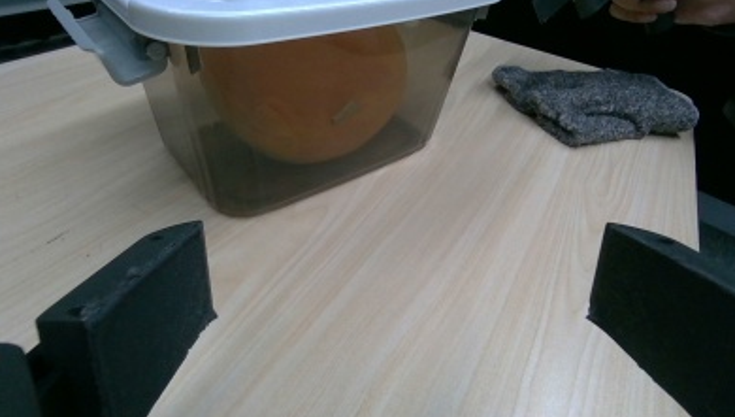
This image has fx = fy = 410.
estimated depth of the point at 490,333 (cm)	22
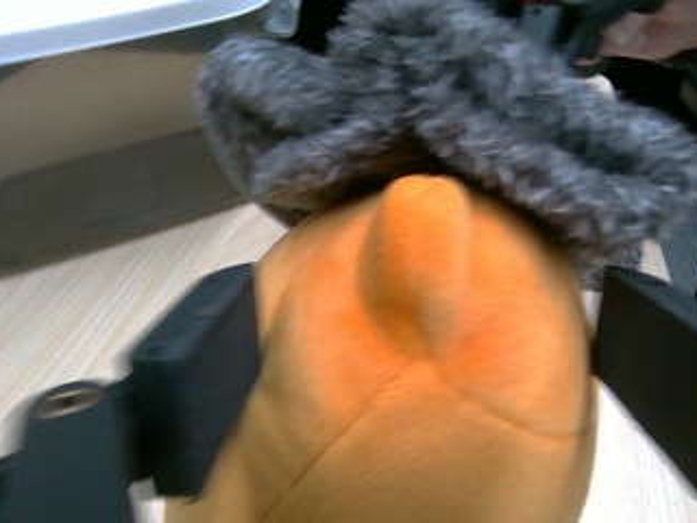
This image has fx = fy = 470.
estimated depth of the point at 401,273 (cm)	8
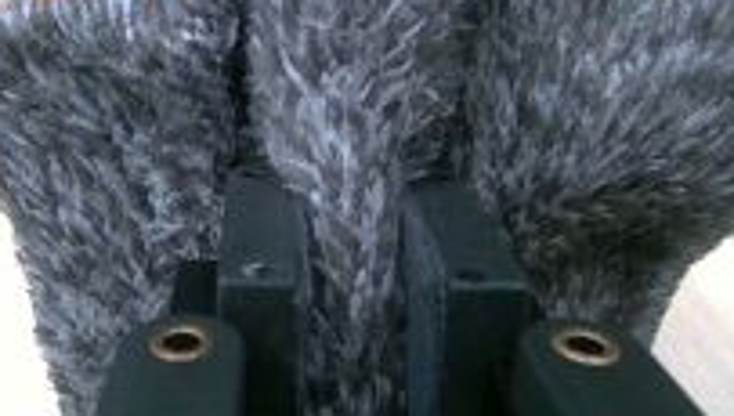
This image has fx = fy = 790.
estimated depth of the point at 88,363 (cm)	10
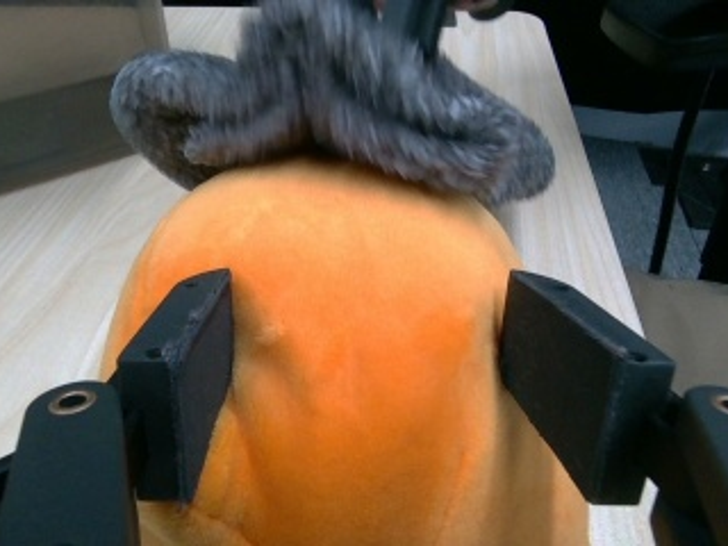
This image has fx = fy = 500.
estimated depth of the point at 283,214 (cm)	10
